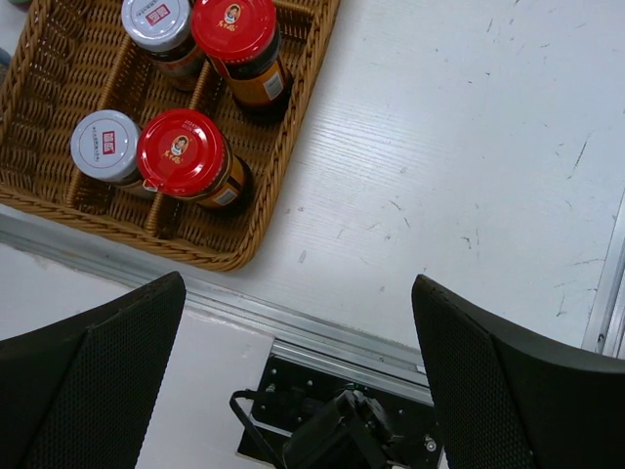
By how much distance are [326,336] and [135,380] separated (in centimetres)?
31.5

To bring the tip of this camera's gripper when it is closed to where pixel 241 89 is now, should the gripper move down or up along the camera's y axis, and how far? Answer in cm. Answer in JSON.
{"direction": "up", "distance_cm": 15.1}

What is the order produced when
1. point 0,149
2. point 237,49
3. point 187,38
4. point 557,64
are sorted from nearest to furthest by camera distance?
1. point 237,49
2. point 187,38
3. point 0,149
4. point 557,64

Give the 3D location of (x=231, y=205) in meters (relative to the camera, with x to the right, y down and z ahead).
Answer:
(-0.080, -0.034, 0.379)

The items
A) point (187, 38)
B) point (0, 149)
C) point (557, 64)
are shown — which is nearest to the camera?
point (187, 38)

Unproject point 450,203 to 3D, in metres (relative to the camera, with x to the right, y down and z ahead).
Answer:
(0.149, -0.040, 0.413)

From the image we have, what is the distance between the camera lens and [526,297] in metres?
0.405

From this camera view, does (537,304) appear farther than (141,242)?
Yes

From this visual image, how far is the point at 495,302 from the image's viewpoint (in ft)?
1.333

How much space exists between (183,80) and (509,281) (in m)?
0.404

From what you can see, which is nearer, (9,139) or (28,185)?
(9,139)

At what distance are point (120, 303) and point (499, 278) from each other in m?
0.393

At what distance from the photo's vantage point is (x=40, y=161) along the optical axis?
424 millimetres

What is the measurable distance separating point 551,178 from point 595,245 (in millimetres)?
85

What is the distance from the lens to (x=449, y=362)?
108mm

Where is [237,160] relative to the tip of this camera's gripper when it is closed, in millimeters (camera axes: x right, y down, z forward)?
(-63, -90, 205)

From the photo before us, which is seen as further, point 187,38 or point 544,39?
point 544,39

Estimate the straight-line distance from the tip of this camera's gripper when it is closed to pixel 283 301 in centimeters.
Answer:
27.2

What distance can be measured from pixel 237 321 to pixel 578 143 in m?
0.418

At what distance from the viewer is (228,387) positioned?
1.343 ft

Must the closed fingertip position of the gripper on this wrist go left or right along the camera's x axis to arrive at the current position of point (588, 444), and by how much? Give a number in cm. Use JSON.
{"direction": "right", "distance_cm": 4.8}

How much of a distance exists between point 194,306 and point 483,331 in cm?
37.3

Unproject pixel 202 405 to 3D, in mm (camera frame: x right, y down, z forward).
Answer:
(-119, 178, 409)

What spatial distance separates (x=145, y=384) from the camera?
4.65 inches

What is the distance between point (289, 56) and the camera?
426mm

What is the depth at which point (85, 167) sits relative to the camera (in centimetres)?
32.5

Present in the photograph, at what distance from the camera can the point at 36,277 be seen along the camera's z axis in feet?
1.387
